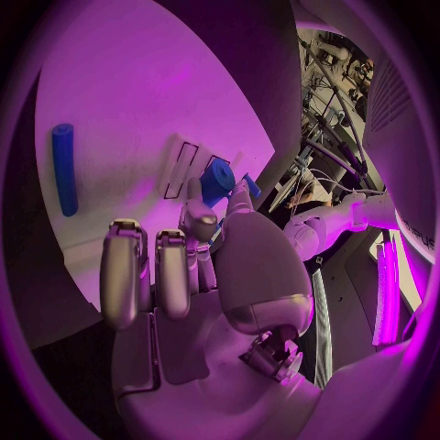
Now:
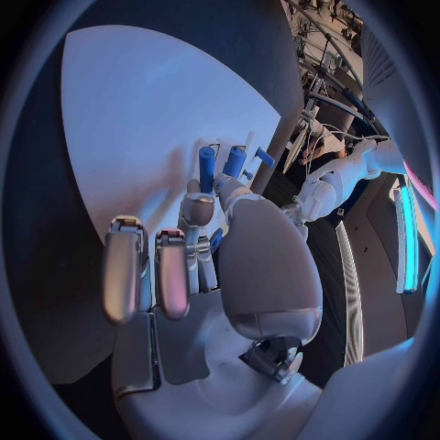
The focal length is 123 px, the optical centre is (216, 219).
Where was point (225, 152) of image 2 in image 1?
[205, 159]
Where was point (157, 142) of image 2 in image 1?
[127, 117]
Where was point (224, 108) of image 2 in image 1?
[213, 112]
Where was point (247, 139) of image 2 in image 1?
[235, 158]
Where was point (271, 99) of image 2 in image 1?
[268, 127]
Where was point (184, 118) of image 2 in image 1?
[164, 103]
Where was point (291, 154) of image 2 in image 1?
[279, 196]
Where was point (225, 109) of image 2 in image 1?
[215, 114]
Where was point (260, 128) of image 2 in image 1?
[251, 154]
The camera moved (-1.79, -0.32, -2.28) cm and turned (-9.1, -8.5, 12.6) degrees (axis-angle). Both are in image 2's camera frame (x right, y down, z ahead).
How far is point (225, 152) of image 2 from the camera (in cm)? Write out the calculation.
Match in image 1: (205, 159)
Lens distortion: too large to triangulate
Estimated depth ≈ 14.3 cm
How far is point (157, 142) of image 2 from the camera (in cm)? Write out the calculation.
Match in image 1: (127, 117)
Lens distortion: too large to triangulate
Estimated depth ≈ 8.5 cm
